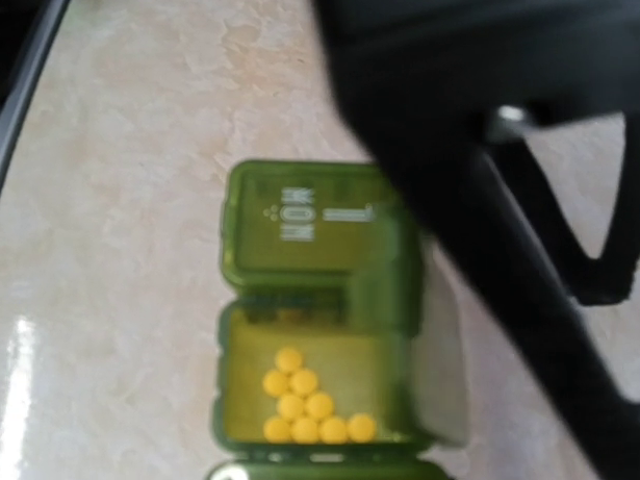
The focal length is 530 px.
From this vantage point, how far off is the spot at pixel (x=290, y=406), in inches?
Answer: I'd say 3 in.
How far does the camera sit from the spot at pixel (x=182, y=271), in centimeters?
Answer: About 25 cm.
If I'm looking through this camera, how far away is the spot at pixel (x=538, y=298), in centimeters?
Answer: The spot at pixel (x=538, y=298) sits about 7 cm away.
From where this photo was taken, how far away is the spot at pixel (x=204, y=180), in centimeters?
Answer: Depth: 29 cm.
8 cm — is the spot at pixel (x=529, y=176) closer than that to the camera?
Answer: nope
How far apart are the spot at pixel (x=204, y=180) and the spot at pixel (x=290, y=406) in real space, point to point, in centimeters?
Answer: I'd say 22 cm.
